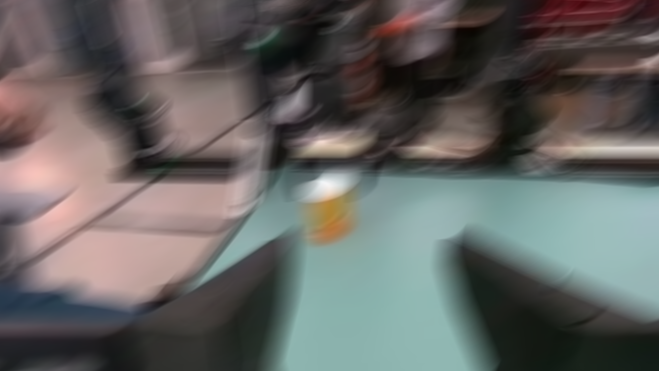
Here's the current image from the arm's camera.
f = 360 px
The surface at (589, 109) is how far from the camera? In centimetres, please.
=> 228.7 cm from the camera.
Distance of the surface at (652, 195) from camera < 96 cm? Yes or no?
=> yes
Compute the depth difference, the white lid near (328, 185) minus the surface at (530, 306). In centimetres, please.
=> 33.1 cm more distance.
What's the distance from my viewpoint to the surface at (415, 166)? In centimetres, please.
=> It's about 54.2 cm away.
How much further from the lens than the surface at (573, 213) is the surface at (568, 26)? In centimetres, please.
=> My estimate is 307.9 cm.
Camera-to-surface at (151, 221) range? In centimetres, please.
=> Maybe 211.8 cm.
